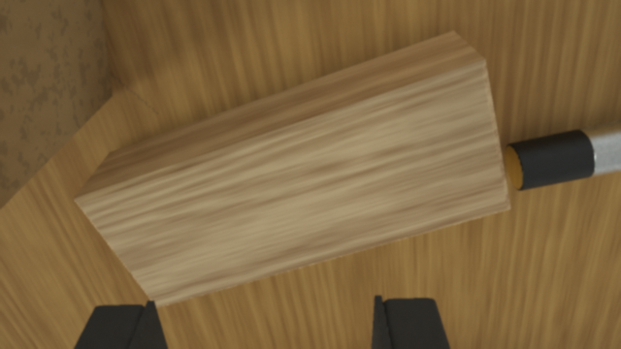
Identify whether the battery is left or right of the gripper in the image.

To bring the tool in line with the battery, nudge it right.

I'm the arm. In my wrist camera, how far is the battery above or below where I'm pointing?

In the end effector frame, the vertical misalignment between the approach axis and the battery is 0.5 inches up.

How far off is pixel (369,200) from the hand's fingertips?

Measured from the fingertips, pixel (369,200) is 1.6 inches away.

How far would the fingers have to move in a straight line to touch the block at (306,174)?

The block at (306,174) lies roughly 1.5 inches from the fingertips.

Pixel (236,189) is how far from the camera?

The estimated depth of pixel (236,189) from the camera is 4.4 inches.

